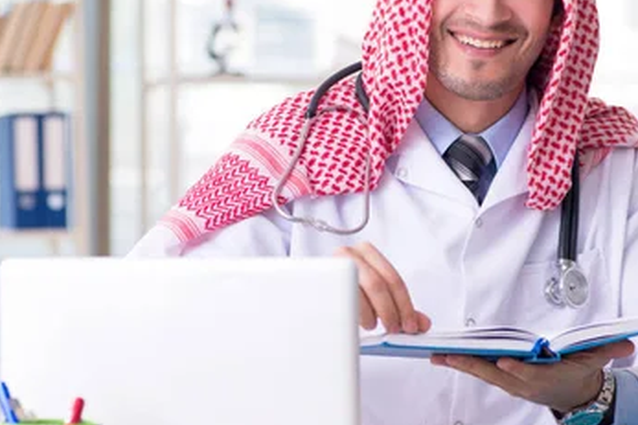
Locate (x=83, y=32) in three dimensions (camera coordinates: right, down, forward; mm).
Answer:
(-635, -486, 4401)

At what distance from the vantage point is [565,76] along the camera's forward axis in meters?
2.54

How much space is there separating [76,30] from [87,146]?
0.60m

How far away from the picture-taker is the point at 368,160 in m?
2.48

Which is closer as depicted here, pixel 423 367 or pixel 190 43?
pixel 423 367

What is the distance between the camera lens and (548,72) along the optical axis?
8.67 ft

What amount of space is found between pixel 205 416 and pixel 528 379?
0.46 metres

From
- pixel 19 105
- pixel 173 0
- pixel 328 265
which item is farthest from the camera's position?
pixel 19 105

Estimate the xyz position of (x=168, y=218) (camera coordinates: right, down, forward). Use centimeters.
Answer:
(-23, 1, 254)

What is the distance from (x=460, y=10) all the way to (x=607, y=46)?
4.34 meters

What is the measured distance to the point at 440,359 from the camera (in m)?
1.90

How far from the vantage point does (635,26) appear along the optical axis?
668 centimetres

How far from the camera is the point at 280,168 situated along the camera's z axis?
8.19ft

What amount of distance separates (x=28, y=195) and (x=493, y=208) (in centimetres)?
215

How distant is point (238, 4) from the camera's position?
4596mm

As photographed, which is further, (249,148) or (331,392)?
(249,148)

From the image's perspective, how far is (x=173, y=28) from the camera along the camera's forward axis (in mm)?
4385

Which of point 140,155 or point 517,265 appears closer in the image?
point 517,265

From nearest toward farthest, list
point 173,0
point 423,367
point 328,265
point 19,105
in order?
point 328,265, point 423,367, point 173,0, point 19,105

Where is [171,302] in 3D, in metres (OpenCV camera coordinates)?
(-0.15, 0.09, 1.69)

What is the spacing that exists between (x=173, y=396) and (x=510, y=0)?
1067 millimetres

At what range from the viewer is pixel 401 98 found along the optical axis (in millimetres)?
2497

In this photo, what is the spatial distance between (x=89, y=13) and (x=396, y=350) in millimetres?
3315
